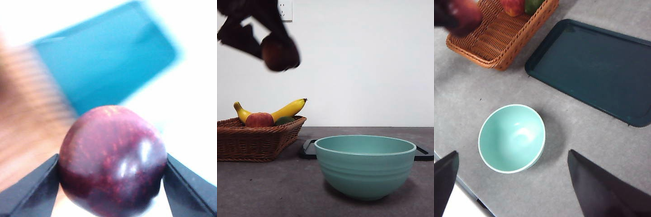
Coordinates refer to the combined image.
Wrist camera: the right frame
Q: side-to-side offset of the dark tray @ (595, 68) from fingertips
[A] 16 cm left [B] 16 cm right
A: B
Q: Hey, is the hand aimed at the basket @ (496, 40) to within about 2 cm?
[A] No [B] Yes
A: A
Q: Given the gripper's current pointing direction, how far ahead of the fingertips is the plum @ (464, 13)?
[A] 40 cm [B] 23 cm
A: B
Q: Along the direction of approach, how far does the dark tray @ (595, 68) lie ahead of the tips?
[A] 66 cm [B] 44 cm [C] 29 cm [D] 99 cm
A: C
